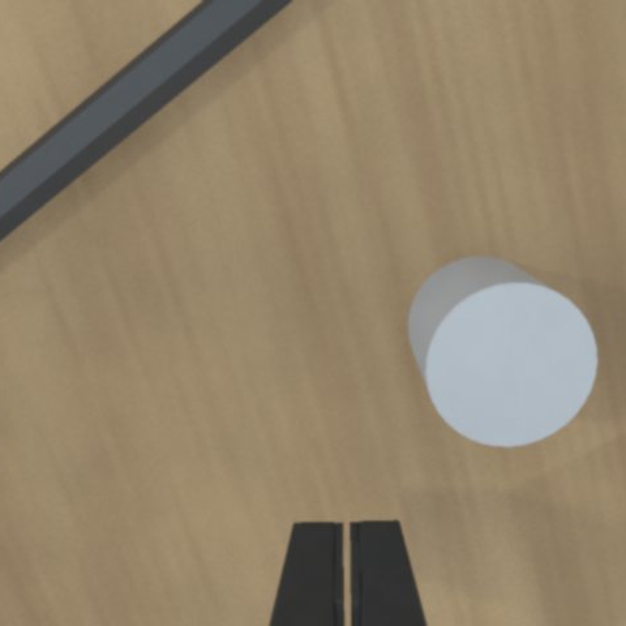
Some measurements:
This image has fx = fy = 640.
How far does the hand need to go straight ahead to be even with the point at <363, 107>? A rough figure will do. ~2 cm
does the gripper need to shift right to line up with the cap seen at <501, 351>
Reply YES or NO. YES
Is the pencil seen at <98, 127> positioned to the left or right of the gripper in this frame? Left
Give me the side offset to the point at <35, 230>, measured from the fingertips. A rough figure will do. Left: 5 cm
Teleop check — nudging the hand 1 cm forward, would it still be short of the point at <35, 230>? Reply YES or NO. YES
